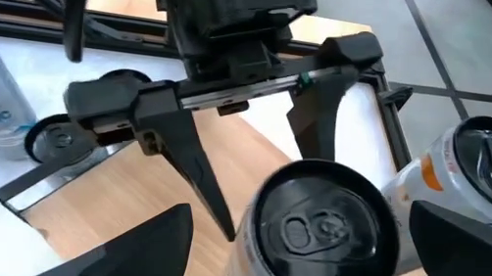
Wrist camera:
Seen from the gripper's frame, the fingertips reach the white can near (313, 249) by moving 4 mm right, 7 mm down and 6 mm back.
